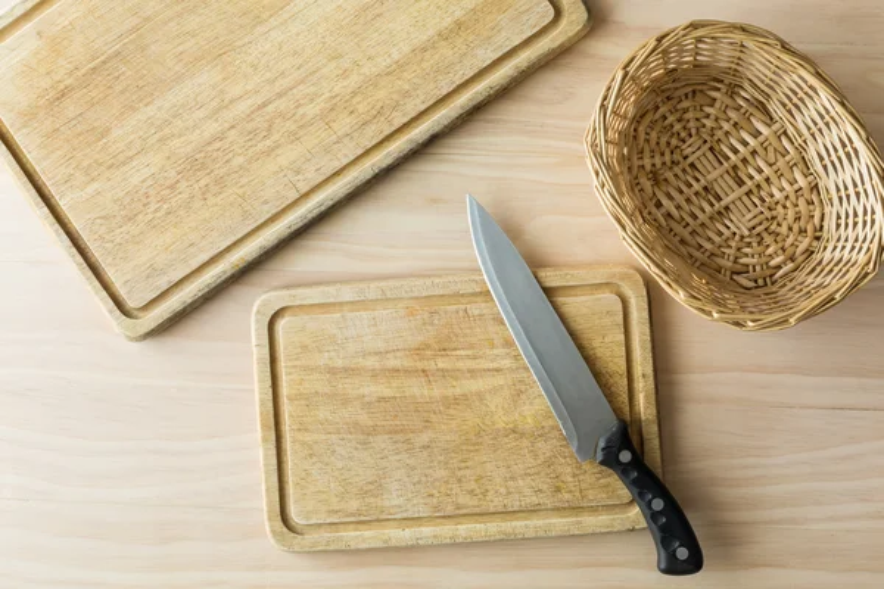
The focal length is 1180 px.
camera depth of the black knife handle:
88.2 centimetres
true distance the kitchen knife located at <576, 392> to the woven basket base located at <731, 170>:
21.3 centimetres
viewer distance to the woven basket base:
91.9 centimetres
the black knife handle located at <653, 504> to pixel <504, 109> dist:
32.2 centimetres
